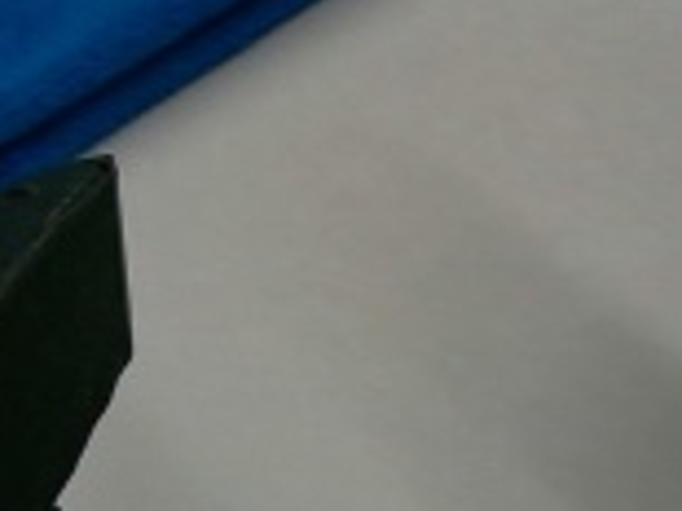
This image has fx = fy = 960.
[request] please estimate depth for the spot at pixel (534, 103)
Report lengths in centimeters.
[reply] 17.4 centimeters
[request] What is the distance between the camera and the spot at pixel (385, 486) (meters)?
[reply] 0.146 meters
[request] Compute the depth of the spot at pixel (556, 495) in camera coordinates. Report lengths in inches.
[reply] 5.5 inches
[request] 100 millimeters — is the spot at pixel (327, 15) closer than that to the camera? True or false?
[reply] False
